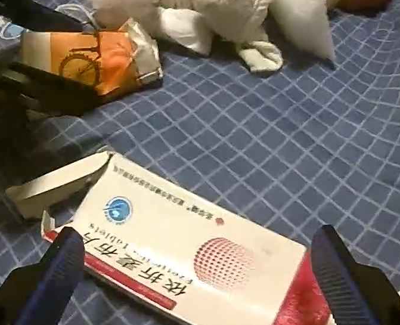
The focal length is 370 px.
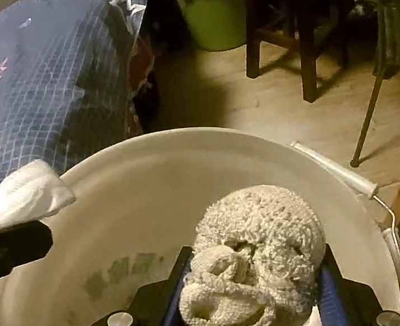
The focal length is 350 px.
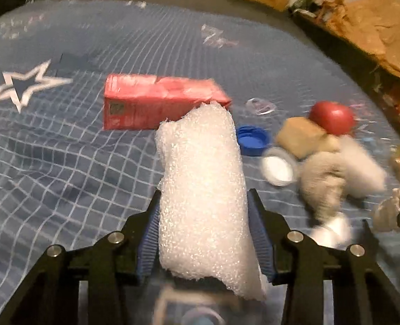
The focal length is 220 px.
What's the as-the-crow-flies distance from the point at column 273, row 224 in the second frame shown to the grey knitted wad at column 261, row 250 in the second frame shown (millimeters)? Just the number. 9
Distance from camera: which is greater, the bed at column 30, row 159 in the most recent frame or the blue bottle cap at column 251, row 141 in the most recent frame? blue bottle cap
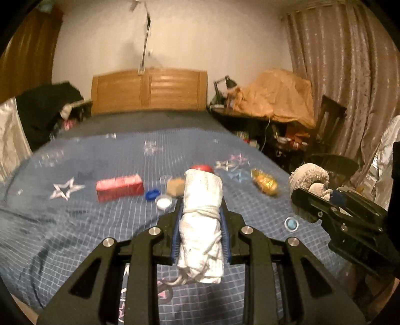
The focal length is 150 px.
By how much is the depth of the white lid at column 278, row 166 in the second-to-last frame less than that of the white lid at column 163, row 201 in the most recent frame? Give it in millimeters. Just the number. 144
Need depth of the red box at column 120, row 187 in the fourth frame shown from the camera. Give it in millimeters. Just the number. 348
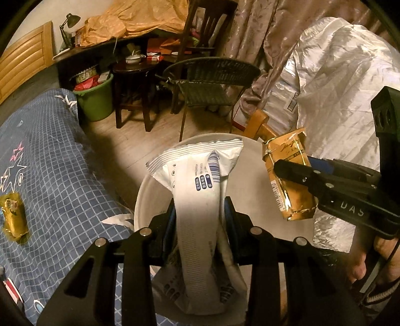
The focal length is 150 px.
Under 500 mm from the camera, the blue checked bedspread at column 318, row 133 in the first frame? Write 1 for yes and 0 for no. 1
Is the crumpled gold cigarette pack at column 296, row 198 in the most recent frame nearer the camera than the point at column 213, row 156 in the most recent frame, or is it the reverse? point at column 213, row 156 in the most recent frame
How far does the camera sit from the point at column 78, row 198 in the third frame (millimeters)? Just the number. 142
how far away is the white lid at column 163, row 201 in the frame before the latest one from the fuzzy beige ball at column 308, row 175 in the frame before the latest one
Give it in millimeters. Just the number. 315
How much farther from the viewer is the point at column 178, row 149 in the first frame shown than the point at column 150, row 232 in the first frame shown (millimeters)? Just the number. 43
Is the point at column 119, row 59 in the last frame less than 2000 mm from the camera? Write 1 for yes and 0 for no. 1
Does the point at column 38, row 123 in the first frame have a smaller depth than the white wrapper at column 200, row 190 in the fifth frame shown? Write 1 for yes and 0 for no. 0
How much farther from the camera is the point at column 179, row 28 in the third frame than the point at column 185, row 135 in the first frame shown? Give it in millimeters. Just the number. 248
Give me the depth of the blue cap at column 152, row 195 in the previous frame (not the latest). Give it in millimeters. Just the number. 363
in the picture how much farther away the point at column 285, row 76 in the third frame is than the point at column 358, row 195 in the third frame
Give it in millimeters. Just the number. 195
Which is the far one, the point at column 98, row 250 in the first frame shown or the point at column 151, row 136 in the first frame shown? point at column 151, row 136 in the first frame shown
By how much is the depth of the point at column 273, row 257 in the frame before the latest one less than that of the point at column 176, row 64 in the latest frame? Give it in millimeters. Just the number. 454
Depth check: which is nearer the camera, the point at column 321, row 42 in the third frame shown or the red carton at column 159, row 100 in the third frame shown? red carton at column 159, row 100 in the third frame shown
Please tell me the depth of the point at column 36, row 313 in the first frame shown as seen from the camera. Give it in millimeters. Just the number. 82
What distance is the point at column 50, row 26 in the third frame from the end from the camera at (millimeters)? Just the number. 356
